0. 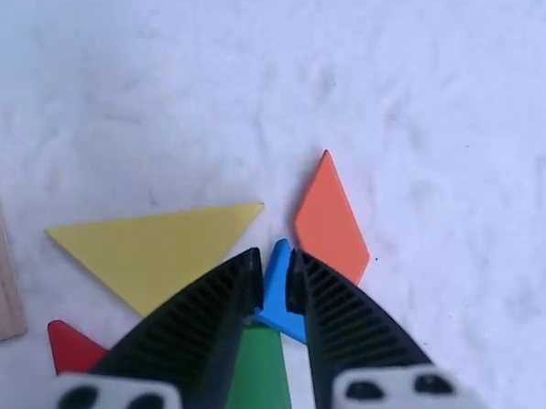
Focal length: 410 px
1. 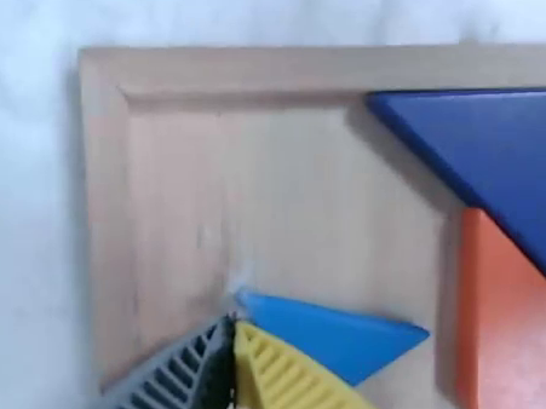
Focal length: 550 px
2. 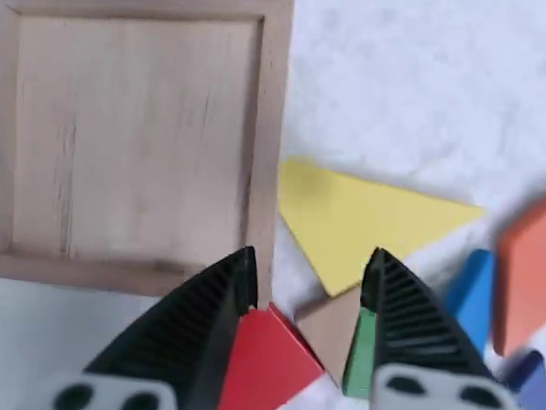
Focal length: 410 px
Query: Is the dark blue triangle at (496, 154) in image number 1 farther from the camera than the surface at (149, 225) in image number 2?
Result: no
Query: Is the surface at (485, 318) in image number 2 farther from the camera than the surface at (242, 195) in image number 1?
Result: yes
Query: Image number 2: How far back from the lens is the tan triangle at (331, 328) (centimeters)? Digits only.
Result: 17.4
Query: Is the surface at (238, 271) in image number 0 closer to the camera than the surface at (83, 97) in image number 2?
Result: yes
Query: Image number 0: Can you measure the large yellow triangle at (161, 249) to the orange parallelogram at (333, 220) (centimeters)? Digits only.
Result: 7.7
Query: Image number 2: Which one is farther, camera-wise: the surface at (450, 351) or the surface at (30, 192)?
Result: surface at (30, 192)
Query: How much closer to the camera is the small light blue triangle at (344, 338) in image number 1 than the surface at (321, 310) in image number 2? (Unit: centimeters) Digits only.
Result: 5.3
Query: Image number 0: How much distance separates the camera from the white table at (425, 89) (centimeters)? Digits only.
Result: 18.1
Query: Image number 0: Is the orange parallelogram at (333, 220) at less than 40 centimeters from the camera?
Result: yes
